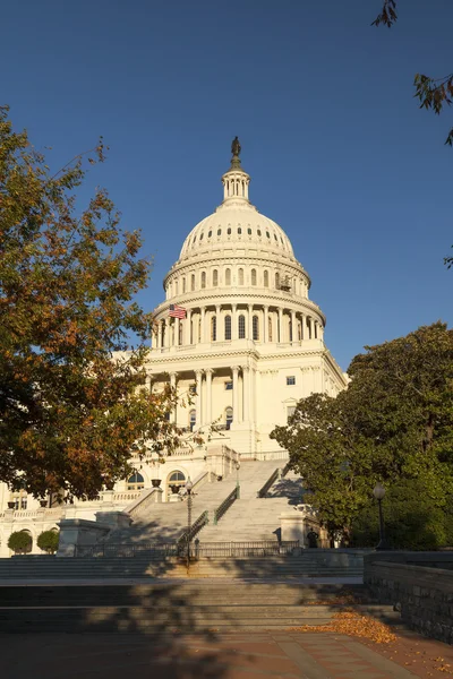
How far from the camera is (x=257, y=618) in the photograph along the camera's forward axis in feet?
51.8

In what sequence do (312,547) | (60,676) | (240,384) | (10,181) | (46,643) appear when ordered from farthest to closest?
(240,384)
(312,547)
(10,181)
(46,643)
(60,676)

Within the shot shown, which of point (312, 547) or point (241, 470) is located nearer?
point (312, 547)

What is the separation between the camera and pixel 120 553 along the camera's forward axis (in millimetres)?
34594

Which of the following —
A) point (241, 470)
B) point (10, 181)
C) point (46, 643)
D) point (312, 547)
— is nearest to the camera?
point (46, 643)

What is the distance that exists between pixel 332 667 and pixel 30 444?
760 centimetres

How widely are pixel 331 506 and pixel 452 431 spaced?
750cm

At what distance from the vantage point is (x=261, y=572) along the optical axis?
28.1 metres

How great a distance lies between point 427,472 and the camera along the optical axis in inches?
1406

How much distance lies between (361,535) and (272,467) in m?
24.2

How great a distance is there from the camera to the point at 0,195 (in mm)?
15641

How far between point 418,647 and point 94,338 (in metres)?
9.22

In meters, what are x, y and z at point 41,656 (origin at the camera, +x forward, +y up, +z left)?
(11.98, -5.46, 3.18)

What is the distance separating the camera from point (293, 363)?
78.6m

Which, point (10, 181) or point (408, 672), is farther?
point (10, 181)

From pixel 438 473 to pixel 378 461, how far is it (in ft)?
10.4

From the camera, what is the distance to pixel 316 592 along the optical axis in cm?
1788

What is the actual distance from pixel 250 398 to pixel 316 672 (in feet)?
218

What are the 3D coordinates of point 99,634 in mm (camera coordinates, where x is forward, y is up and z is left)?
(14664, -6208, 2681)

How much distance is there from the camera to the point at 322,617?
1576 centimetres

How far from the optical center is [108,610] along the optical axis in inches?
618

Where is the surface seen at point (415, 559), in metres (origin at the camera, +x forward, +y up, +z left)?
(17.77, -5.62, -4.81)
